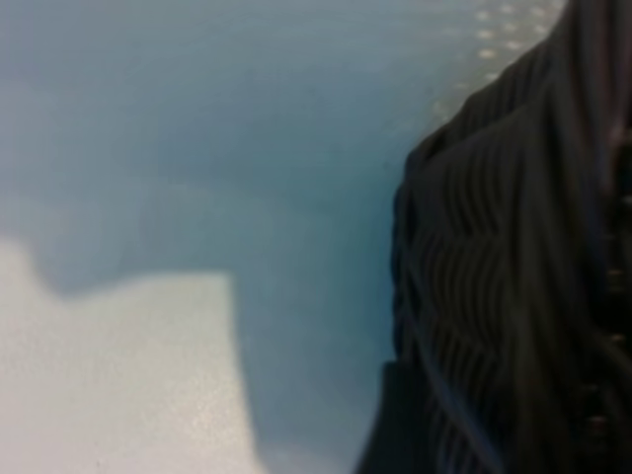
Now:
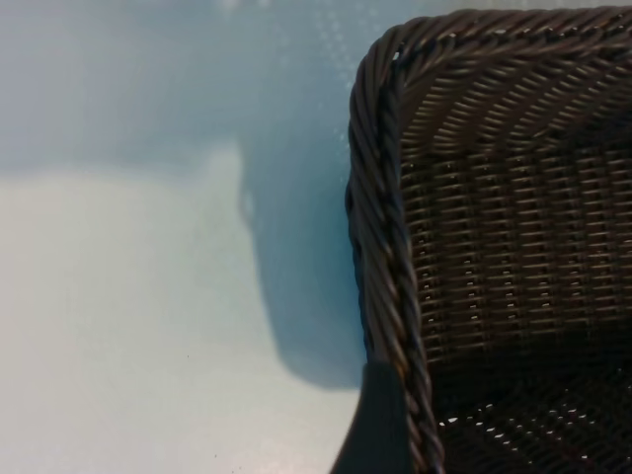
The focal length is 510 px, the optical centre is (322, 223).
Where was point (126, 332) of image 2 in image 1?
[21, 401]
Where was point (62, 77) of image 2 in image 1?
out of view
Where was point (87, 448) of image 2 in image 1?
out of view
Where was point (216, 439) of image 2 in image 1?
out of view
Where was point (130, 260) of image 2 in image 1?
[33, 278]
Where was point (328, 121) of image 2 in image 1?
[407, 64]
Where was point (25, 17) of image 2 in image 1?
out of view
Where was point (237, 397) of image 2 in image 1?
out of view
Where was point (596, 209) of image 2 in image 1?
out of view
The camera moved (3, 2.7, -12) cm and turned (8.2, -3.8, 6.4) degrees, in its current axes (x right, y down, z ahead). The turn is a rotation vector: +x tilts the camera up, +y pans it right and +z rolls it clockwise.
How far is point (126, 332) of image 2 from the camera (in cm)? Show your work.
Same point in image 1: (21, 401)
Lens distortion: small
Corrected for the turn = (21, 401) rotated by (-8.2, 3.8, -6.4) degrees = (73, 512)
Shift in y = 512 − 332 = 180 px
Pixels from centre = 512 − 223 = 289 px
Depth = (focal length × move down − pixels from centre × move ahead) ÷ shift = (510 × 2.7 − 289 × (-12)) ÷ 180 = (1377 − (-3468)) ÷ 180 = 4845 ÷ 180 = 26.9 cm
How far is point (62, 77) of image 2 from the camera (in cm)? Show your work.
Same point in image 1: out of view, so can't triangulate
Estimated depth ≈ 26.1 cm
